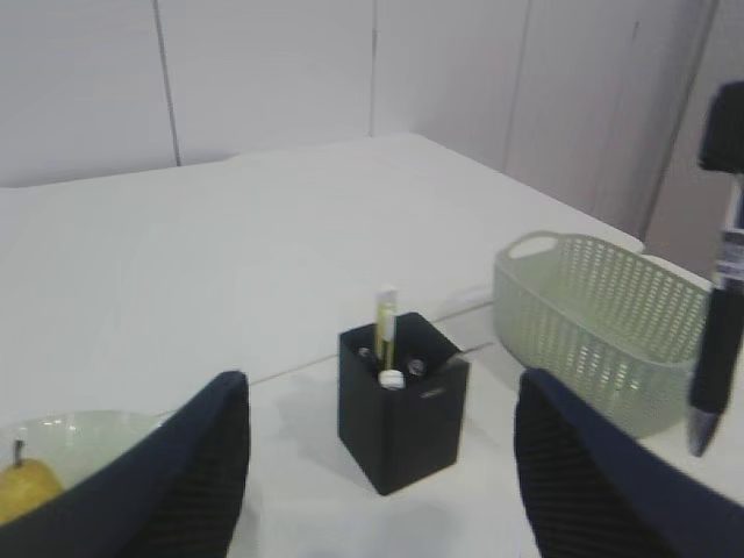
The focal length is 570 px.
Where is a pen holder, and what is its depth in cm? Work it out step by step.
Position in the image: (401, 433)
Opposite edges: (403, 315), (403, 486)
Apparent size = 486 - 315 = 171 px
Physical size: about 12.8 cm
Depth = focal length * physical size / apparent size = 570 * 12.8 / 171 = 42.7 cm
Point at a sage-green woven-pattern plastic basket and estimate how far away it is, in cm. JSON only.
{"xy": [589, 313], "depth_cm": 63.1}
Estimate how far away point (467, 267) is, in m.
0.738
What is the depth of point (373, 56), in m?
1.094
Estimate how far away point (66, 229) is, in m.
0.774
